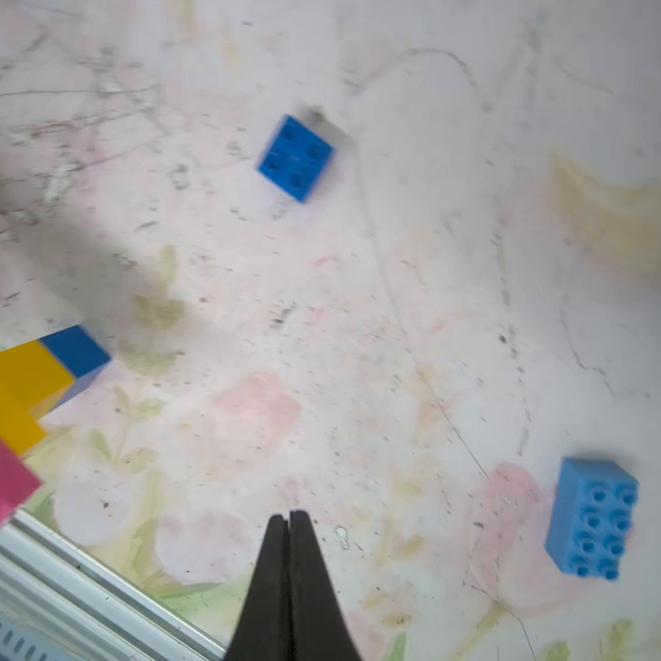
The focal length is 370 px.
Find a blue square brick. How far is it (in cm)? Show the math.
Location: (599, 487)
Opposite edges: (580, 576), (604, 461)
Apparent size = √((604 - 580)² + (576 - 461)²) = 117 px
Real size ≈ 6.8 cm
Depth = focal length · real size / apparent size = 370 · 6.8 / 117 = 21.5 cm
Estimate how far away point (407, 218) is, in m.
0.218
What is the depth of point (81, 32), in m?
0.217
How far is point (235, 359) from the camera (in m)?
0.247
